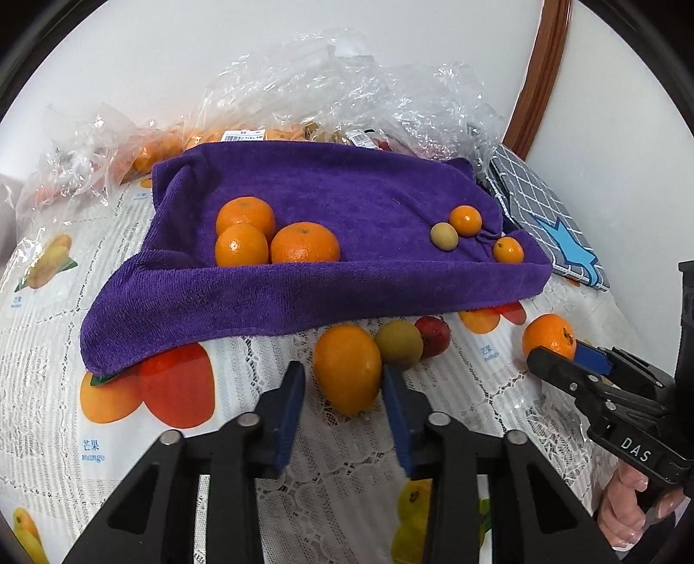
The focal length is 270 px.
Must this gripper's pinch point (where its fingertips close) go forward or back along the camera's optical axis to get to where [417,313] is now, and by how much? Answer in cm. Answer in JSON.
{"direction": "forward", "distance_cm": 3.7}

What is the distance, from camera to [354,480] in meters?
0.100

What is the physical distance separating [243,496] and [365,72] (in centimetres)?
47.3

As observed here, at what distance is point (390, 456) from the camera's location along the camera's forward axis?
110mm

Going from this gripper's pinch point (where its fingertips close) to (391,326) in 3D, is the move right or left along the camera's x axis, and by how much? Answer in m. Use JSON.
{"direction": "right", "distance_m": 0.025}

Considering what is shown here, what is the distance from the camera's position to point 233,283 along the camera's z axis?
0.117m

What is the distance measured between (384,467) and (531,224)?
0.368m

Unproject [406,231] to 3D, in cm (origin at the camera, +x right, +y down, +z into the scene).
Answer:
(5.6, -6.1, 22.8)

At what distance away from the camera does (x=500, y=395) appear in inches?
5.57

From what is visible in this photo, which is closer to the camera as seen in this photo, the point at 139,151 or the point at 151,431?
the point at 151,431

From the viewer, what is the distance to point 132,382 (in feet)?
0.330

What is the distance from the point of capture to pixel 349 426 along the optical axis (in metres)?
0.117

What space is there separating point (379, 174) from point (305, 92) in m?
0.177

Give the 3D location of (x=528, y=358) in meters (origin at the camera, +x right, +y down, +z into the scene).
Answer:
(0.119, 0.037, 0.138)

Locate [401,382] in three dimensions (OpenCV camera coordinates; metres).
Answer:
(0.023, 0.032, 0.098)

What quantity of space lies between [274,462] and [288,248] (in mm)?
110

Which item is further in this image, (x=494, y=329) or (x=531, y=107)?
(x=531, y=107)

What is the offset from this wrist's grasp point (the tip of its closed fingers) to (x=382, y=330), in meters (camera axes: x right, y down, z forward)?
(0.020, -0.020, 0.001)

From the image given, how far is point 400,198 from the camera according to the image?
0.871 ft

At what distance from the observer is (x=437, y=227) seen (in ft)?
0.704

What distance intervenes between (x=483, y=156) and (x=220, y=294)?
412mm

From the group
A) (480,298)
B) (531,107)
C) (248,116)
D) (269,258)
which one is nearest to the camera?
(269,258)

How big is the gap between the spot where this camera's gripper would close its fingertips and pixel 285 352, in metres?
0.032

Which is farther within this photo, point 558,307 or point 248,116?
point 248,116

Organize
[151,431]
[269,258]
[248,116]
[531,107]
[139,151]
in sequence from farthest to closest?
[531,107] > [248,116] > [139,151] > [269,258] > [151,431]

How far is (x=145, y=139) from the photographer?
0.214m

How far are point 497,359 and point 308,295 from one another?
0.136 metres
